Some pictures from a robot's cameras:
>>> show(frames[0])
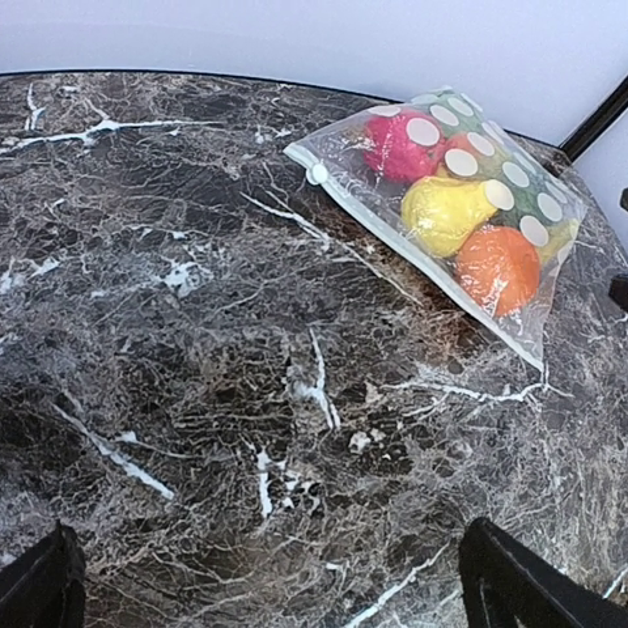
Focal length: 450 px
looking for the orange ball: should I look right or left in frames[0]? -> right
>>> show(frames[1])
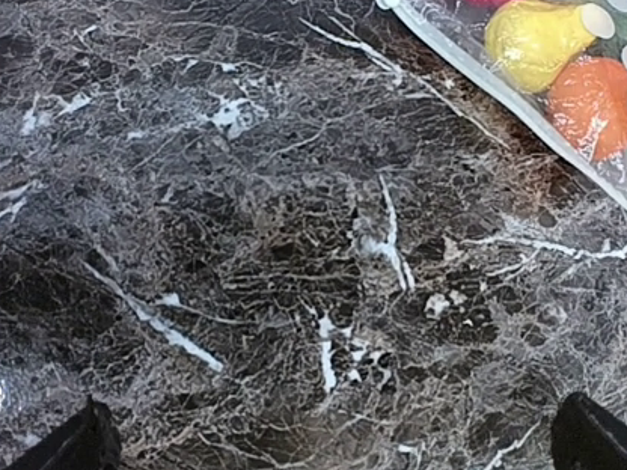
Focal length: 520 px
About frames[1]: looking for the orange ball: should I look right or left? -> right
